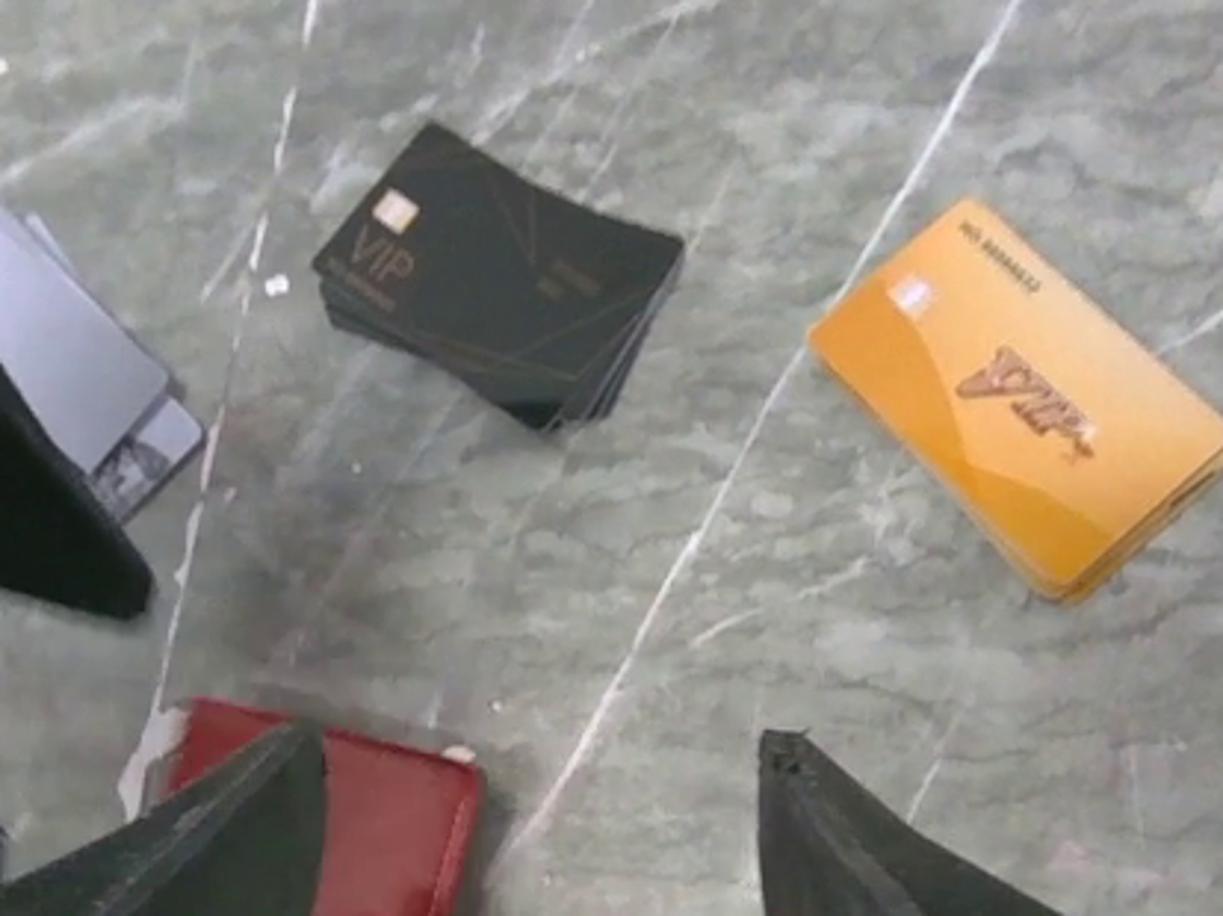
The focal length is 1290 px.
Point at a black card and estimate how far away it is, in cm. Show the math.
Pixel: (477, 273)
Edge pixels: (445, 366), (535, 187)
Apparent size = √((535 - 445)² + (366 - 187)²) = 200 px
Real size ≈ 5.5 cm
Distance = focal length · real size / apparent size = 1290 · 5.5 / 200 = 35.5 cm
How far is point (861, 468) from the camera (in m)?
0.313
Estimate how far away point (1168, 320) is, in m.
0.305
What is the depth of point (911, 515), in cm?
30.8
